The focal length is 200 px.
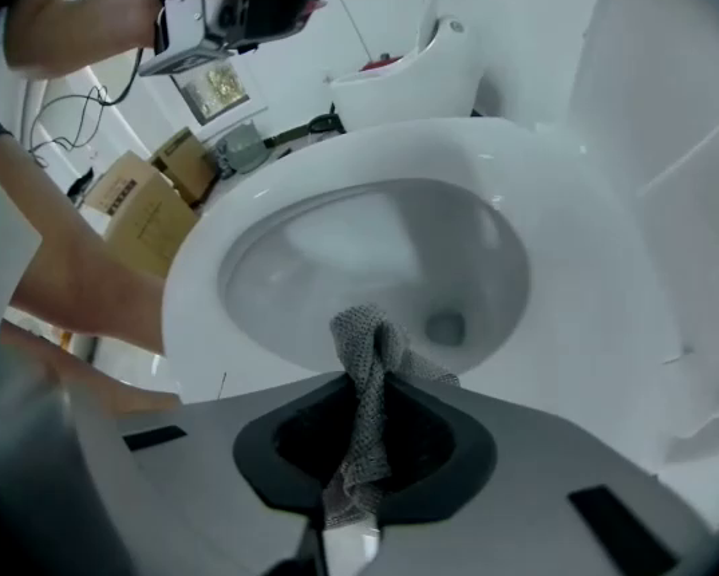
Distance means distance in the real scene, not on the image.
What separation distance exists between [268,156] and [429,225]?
1868mm

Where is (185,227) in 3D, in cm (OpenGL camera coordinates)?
(-126.7, 41.5, -118.9)

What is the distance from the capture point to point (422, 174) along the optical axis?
0.205m

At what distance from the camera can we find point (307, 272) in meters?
0.355

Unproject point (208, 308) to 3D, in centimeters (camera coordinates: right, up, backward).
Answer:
(-15.8, -2.4, -18.8)

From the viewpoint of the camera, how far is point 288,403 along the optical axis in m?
0.070

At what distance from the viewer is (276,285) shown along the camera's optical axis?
327 mm

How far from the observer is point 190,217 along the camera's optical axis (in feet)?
4.032

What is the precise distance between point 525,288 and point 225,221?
353 millimetres

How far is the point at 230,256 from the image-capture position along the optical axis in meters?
0.247

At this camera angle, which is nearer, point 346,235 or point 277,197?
point 277,197

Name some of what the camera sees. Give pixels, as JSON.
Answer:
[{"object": "toilet seat", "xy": [579, 233]}, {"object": "grey mesh cloth", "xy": [362, 344]}]

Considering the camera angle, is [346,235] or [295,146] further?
[295,146]

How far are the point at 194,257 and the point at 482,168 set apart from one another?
14.18 inches

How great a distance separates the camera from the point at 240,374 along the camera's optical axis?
14.9cm

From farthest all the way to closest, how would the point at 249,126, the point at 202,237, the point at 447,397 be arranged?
the point at 249,126 > the point at 202,237 > the point at 447,397

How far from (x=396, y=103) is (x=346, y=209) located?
0.759 m

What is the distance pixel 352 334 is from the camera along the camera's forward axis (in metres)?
0.102
